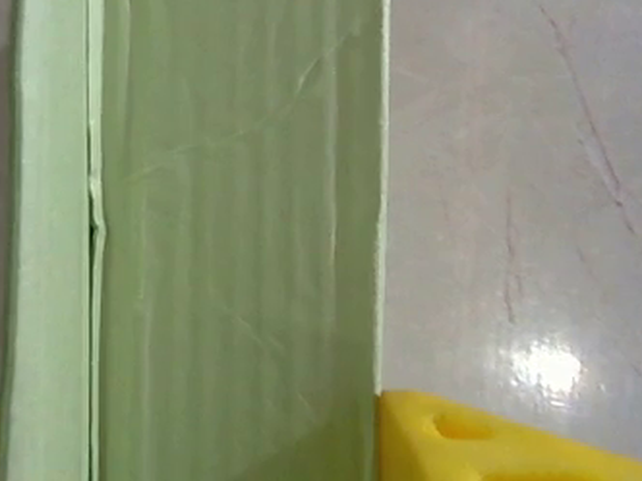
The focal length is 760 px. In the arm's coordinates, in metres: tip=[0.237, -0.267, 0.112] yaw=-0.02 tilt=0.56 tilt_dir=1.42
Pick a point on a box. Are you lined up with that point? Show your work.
Box: pixel (233, 223)
Where the gripper would land: (227, 434)
Error right in the image ≈ -0.001 m
Error up in the image ≈ 0.026 m
Image right, in the arm's axes = (cos(yaw), sin(yaw)) = (cos(-0.02), sin(-0.02)) = (1.000, -0.020)
Image up, in the arm's axes = (-sin(yaw), cos(yaw)) = (0.020, 1.000)
Move = error right × image right + error up × image up = -0.001 × (1.000, -0.020) + 0.026 × (0.020, 1.000) = (0.000, 0.026) m
Goal = tip + move = (0.237, -0.267) + (0.000, 0.026) = (0.237, -0.241) m
Distance to move = √(0.000² + 0.026²) = 0.026 m
Lined up (within 0.02 m)? 0.026 ≥ 0.02, so no
